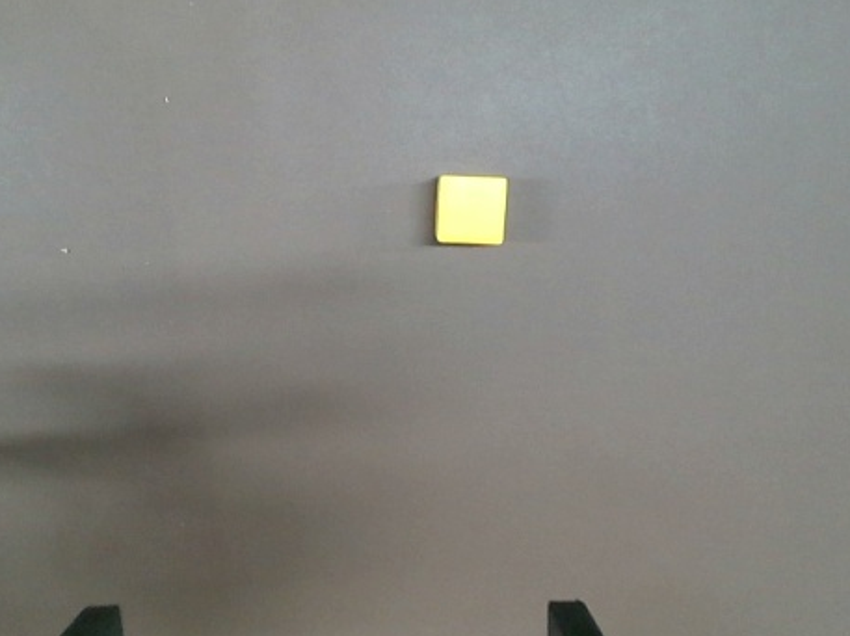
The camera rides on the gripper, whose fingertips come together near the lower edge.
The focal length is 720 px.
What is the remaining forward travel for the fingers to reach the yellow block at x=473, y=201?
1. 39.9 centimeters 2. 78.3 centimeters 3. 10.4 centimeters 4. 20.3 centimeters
1
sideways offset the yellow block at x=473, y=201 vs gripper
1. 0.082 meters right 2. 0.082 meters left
1
